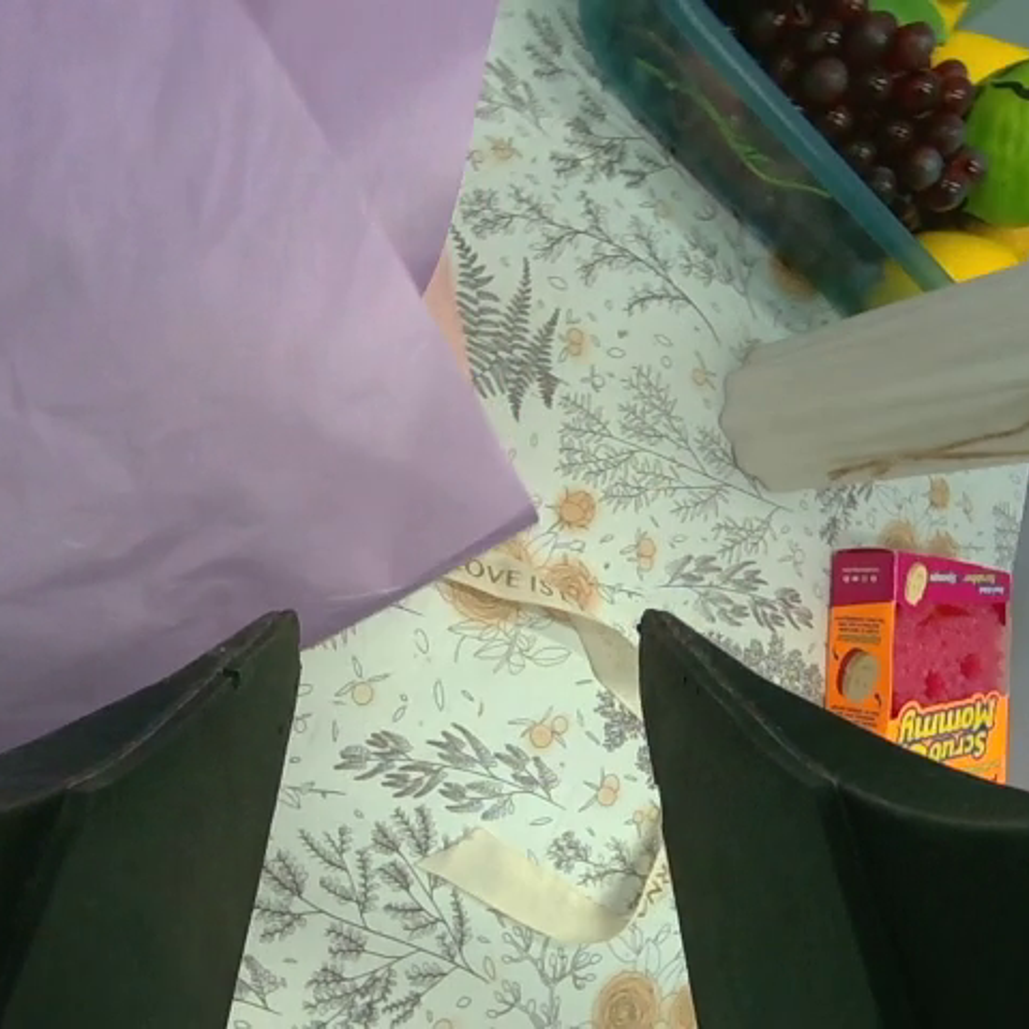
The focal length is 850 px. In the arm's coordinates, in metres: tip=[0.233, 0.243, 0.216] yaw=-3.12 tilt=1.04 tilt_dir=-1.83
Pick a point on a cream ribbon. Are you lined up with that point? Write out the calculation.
Cream ribbon: pixel (489, 869)
Where the gripper would land, going straight down: (249, 619)
Error right in the image ≈ 0.108 m
Error up in the image ≈ -0.108 m
Image right, in the arm's axes = (cos(yaw), sin(yaw)) = (cos(-3.12), sin(-3.12)) = (-1.000, -0.022)
Image up, in the arm's axes = (-sin(yaw), cos(yaw)) = (0.022, -1.000)
Move = error right * image right + error up * image up = 0.108 * (-1.000, -0.022) + (-0.108) * (0.022, -1.000) = (-0.110, 0.106) m
New position = tip + move = (0.233, 0.243) + (-0.110, 0.106) = (0.123, 0.349) m
Length of the move = sqrt((-0.110)^2 + 0.106^2) = 0.153 m
Lined up (within 0.02 m)? 0.153 >= 0.02, so no
